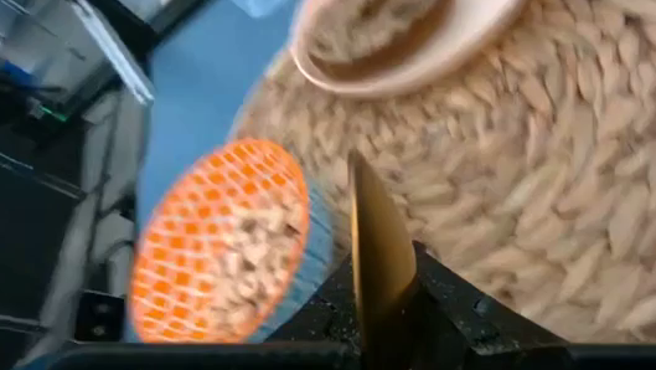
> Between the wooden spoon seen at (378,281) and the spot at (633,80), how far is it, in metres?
Close to 0.180 metres.
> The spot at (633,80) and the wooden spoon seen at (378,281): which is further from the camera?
I think the spot at (633,80).
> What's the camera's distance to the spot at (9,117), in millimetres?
621 millimetres from the camera.
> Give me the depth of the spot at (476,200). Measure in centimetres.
I'd say 19.6 centimetres.
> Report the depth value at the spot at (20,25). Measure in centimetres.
Maybe 388.7 centimetres.
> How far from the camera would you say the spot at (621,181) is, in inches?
Looks like 6.4 inches.
